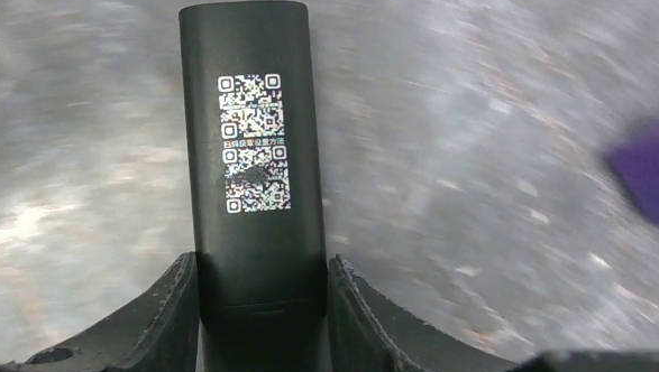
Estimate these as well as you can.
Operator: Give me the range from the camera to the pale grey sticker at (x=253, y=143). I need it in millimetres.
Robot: 141 millimetres
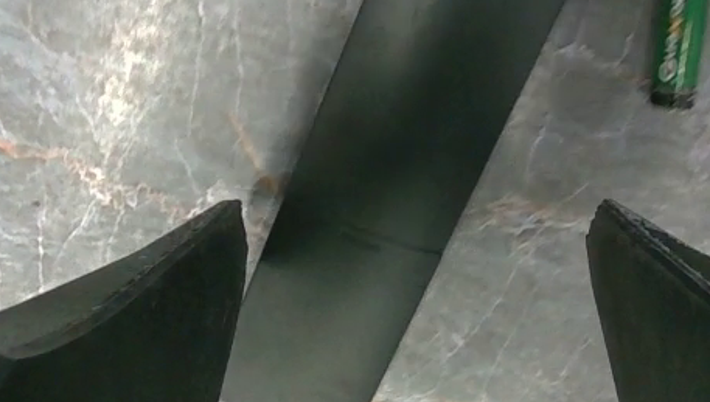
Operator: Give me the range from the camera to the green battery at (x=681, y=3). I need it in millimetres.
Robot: 131 millimetres
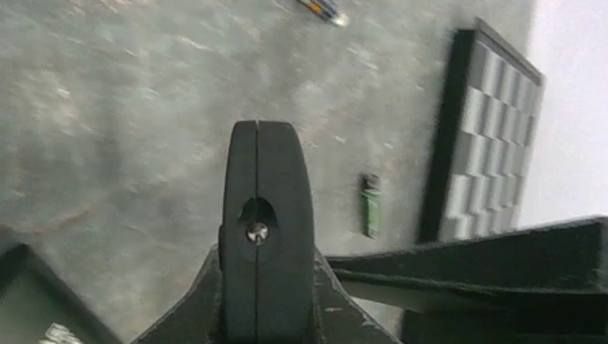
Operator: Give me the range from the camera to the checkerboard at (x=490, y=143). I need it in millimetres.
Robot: 553 millimetres
